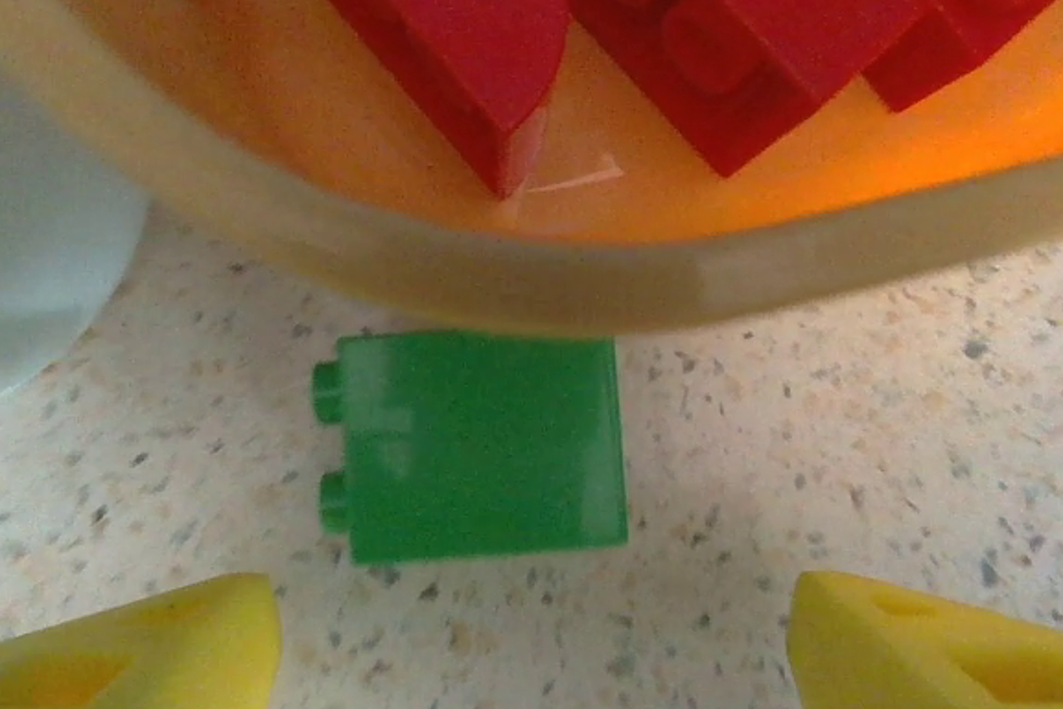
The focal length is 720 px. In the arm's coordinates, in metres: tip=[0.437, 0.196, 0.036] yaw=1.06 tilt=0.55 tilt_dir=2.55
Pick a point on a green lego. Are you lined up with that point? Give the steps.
Green lego: at (476, 446)
Spot straight below the gripper: (525, 574)
Gap right in the picture ~ -0.007 m
Gap up in the picture ~ 0.021 m
Picture right, in the arm's axes = (cos(yaw), sin(yaw)) = (cos(1.06), sin(1.06)) = (0.489, 0.872)
Picture up, in the arm's axes = (-sin(yaw), cos(yaw)) = (-0.872, 0.489)
Move = gap right * picture right + gap up * picture up = -0.007 * (0.489, 0.872) + 0.021 * (-0.872, 0.489) = (-0.022, 0.004) m
New position = tip + move = (0.437, 0.196) + (-0.022, 0.004) = (0.415, 0.200) m
Distance to move = sqrt((-0.022)**2 + 0.004**2) = 0.022 m
Lined up (within 0.02 m)? 0.022 >= 0.02, so no
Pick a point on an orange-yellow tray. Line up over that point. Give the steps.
Orange-yellow tray: at (483, 269)
Spot straight below the gripper: (525, 574)
Gap right in the picture ~ -0.006 m
Gap up in the picture ~ 0.036 m
Picture right, in the arm's axes = (cos(yaw), sin(yaw)) = (cos(1.06), sin(1.06)) = (0.489, 0.872)
Picture up, in the arm's axes = (-sin(yaw), cos(yaw)) = (-0.872, 0.489)
Move = gap right * picture right + gap up * picture up = -0.006 * (0.489, 0.872) + 0.036 * (-0.872, 0.489) = (-0.034, 0.012) m
New position = tip + move = (0.437, 0.196) + (-0.034, 0.012) = (0.403, 0.208) m
Distance to move = sqrt((-0.034)**2 + 0.012**2) = 0.036 m
Lined up before moving (within 0.02 m)? 0.036 >= 0.02, so no
